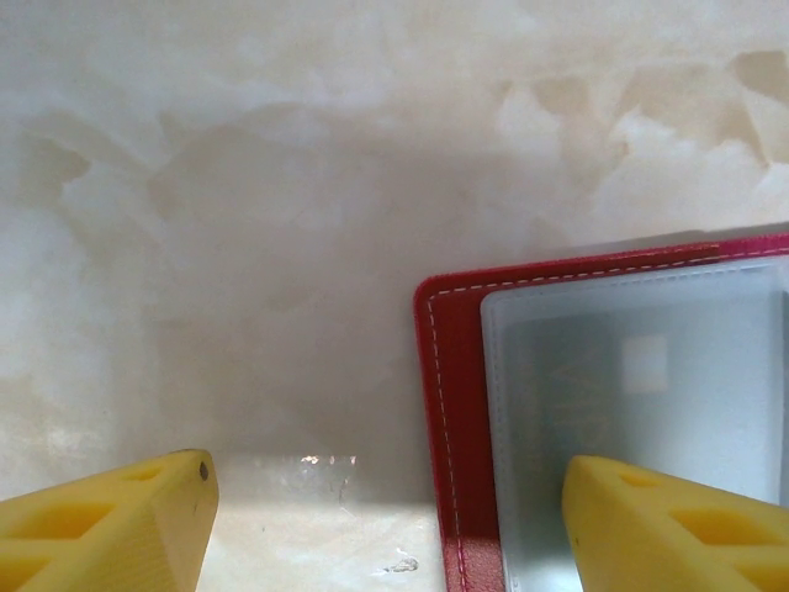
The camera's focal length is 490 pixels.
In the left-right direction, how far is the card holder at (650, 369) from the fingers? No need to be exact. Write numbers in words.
right five centimetres

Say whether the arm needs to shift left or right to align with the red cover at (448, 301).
right

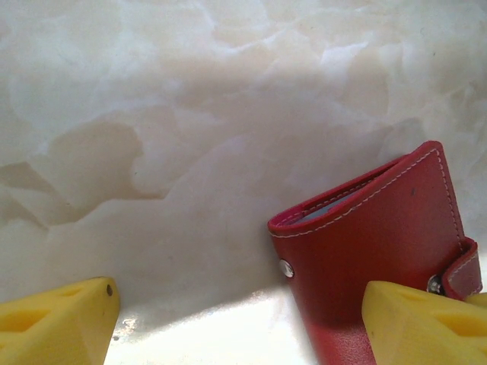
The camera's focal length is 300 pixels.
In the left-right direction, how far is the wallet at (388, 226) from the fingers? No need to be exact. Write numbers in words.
right five centimetres

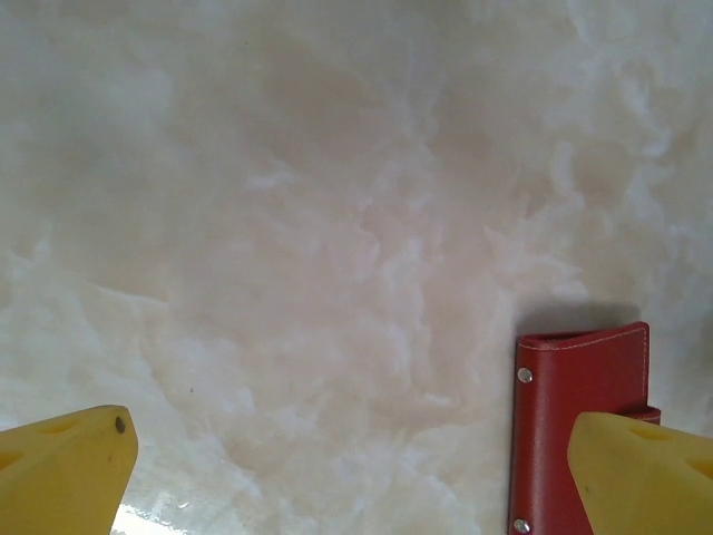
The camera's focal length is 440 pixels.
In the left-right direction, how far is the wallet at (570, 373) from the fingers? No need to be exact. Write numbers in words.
right ten centimetres

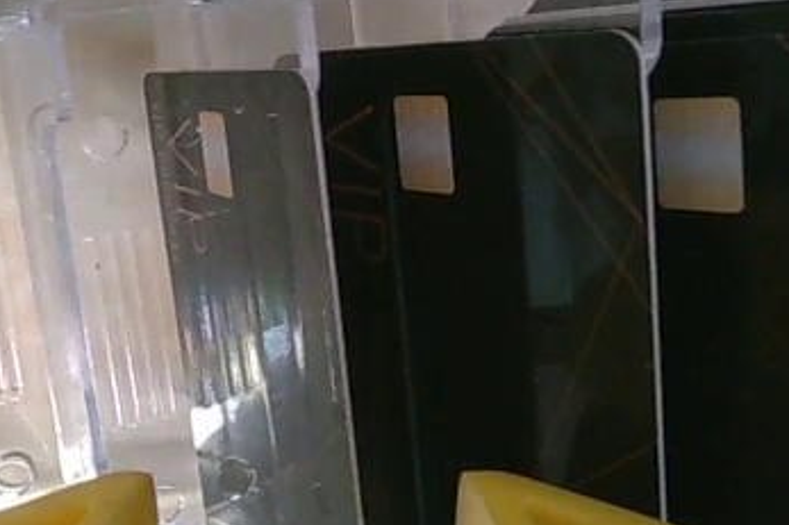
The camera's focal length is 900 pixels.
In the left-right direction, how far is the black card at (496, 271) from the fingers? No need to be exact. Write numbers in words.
right two centimetres

